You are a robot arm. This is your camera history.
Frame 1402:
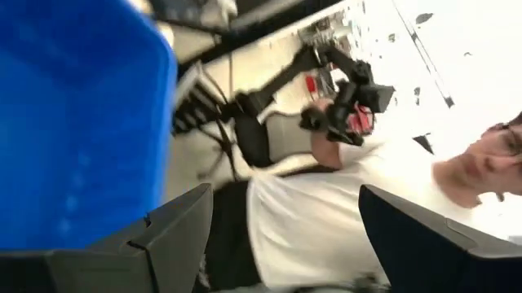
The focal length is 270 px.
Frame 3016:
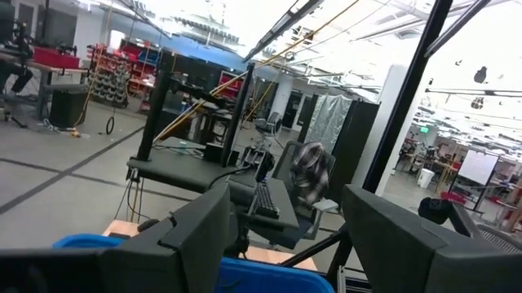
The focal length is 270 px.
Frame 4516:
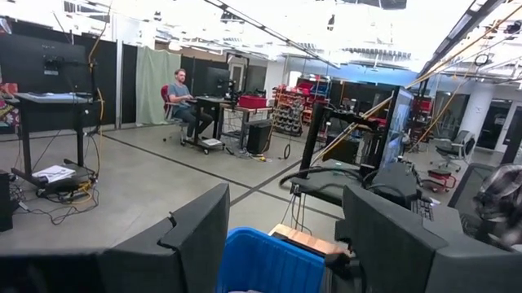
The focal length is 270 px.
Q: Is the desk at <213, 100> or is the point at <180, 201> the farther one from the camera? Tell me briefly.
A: Looks like the desk at <213, 100>.
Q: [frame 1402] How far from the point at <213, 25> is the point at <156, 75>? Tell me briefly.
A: 27.4 cm
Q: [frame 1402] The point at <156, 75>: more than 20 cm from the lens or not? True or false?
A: true
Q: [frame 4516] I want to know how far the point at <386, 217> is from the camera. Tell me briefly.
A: It's roughly 7.5 cm from the lens.
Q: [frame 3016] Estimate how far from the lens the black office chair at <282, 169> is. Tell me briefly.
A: Close to 223.5 cm.
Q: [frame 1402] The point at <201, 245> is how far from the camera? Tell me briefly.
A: Somewhere near 9.1 cm.
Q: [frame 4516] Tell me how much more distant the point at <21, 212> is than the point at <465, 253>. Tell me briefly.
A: About 225.2 cm further away.
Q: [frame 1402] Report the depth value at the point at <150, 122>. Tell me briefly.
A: It's about 35.2 cm away.
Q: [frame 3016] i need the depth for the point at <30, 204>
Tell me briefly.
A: The camera is 202.4 cm from the point at <30, 204>.
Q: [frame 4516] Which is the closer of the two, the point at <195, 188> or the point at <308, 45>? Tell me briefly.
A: Looks like the point at <195, 188>.
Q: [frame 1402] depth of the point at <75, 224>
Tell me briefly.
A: It's about 33.3 cm away.
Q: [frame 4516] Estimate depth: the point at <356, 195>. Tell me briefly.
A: 9.2 cm from the camera.
